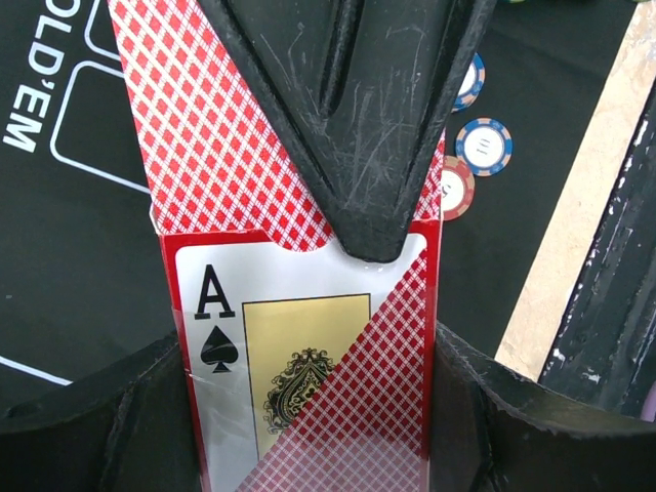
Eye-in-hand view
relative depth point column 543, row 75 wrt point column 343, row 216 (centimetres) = 20.8
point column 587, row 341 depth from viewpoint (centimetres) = 31.3
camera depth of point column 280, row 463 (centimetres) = 11.8
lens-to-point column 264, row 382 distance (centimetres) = 11.1
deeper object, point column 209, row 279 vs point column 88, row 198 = point column 88, row 198
